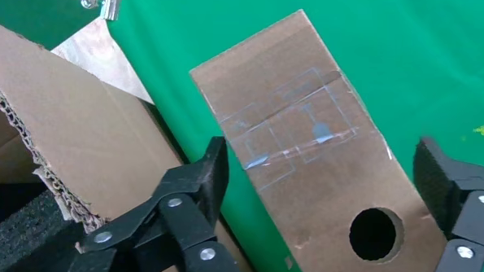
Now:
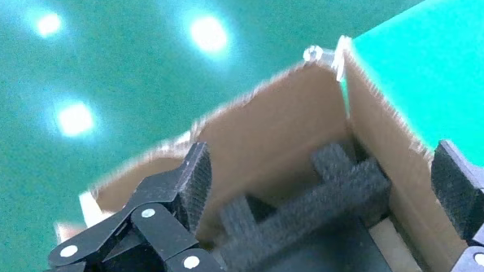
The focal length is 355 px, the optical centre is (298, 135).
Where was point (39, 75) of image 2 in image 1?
out of view
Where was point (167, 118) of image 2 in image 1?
out of view
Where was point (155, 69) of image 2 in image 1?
out of view
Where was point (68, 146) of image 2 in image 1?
out of view
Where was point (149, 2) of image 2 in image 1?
out of view
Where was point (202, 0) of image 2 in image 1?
out of view
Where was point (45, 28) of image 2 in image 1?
out of view
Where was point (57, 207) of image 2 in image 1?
out of view
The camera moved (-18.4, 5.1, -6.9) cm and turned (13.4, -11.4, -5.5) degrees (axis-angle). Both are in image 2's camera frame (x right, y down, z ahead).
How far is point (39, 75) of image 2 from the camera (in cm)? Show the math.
In image 1: out of view, so can't triangulate
Estimated depth: about 58.2 cm
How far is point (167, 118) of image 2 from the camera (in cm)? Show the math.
In image 1: out of view, so can't triangulate
Estimated depth: about 52.1 cm
